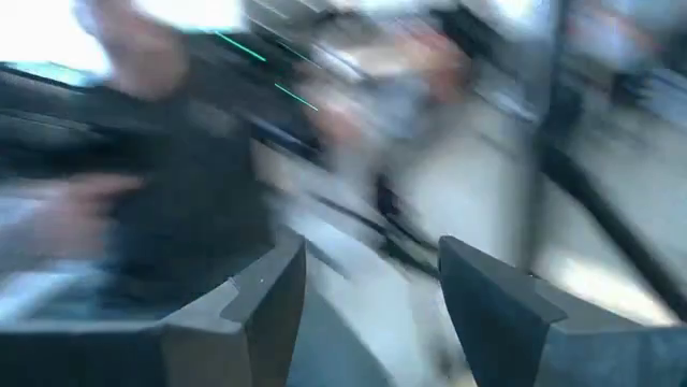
How far back from the spot at column 514, row 331 is the spot at column 434, row 287 along the optical axis (centimetres)?
Around 47.5 cm.
Camera distance of the spot at column 598, row 309 (centimetres)?
Around 6.4 cm.
How long would a straight line from the spot at column 448, row 246 to the spot at column 486, row 353 be (centimetres)?
Around 2.9 cm.
What distance separates the spot at column 448, row 246 from the camera (centimetres)?
Around 9.8 cm.
Which is nearest the camera out of the spot at column 272, row 353 and the spot at column 573, row 29?
The spot at column 272, row 353.
I need the actual distance from the spot at column 514, row 331 to the spot at column 573, row 29, not the on-screen one. Answer in centimetres.
Around 34.3 cm.
Estimate the camera's range to the spot at column 486, row 353. Answer in centimetres.
Around 7.8 cm.
